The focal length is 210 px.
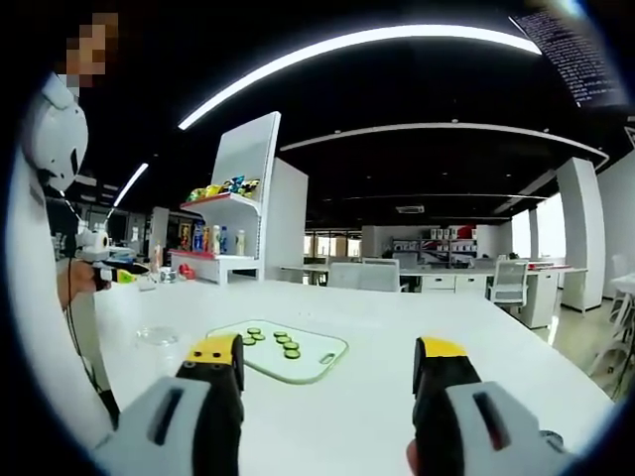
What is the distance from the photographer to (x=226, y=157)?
64.38 inches

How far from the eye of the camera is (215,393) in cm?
5.1

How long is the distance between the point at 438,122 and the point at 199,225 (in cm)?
289.8

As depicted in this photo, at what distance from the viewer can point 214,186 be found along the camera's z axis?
1.333m

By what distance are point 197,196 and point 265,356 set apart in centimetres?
153.8

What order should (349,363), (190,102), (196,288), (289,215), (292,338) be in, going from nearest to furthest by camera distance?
(349,363), (292,338), (196,288), (190,102), (289,215)

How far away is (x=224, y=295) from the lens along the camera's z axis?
812 mm

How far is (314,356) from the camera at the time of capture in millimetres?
351

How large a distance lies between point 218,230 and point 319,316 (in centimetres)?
87.7

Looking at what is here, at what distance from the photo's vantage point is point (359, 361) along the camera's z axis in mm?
341

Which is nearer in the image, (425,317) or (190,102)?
(425,317)

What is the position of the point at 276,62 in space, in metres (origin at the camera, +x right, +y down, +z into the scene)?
(-0.503, -1.622, 1.369)

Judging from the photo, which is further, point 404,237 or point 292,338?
point 404,237

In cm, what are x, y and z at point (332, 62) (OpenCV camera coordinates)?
(2.0, -189.4, 166.1)

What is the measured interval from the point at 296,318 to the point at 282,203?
285.6cm

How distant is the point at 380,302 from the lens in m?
0.845

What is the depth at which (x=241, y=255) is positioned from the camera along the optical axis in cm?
132.4
